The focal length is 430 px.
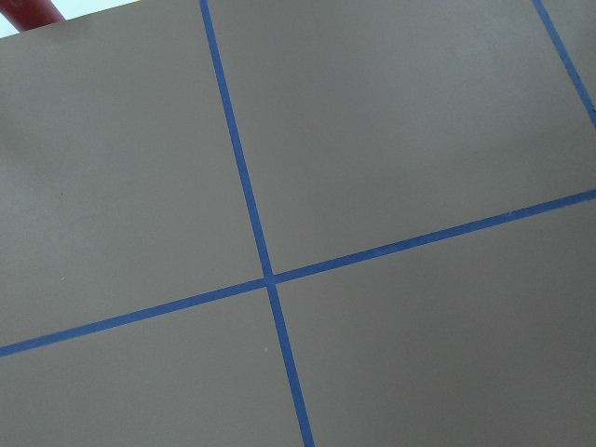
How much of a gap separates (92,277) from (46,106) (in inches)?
9.04

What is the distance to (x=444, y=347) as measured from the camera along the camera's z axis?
0.43 meters

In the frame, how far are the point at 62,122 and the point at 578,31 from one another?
634 mm

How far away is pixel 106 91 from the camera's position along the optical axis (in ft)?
1.75

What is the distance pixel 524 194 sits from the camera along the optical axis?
1.544 ft

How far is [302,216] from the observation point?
0.48 meters

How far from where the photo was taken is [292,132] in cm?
50.5

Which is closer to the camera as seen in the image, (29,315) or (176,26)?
(29,315)

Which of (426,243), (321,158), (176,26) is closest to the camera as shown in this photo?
(426,243)

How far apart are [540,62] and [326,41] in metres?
0.26

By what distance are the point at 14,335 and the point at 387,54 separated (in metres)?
0.53

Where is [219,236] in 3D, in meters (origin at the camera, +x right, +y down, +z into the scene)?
(-0.087, 0.011, 0.478)

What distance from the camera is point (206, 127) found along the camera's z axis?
0.51 metres

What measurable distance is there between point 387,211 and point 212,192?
0.20m

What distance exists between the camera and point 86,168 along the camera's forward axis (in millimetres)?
509

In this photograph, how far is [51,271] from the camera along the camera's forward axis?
0.48 metres

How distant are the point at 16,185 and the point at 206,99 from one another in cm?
24.5

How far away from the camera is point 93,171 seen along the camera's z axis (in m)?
0.51

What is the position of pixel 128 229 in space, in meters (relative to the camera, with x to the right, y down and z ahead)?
(-0.190, 0.004, 0.486)

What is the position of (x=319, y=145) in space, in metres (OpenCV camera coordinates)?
(0.025, -0.093, 0.499)

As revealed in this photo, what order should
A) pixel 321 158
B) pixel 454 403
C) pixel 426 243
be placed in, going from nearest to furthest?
1. pixel 454 403
2. pixel 426 243
3. pixel 321 158

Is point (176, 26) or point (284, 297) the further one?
point (176, 26)

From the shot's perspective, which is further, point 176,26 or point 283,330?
point 176,26
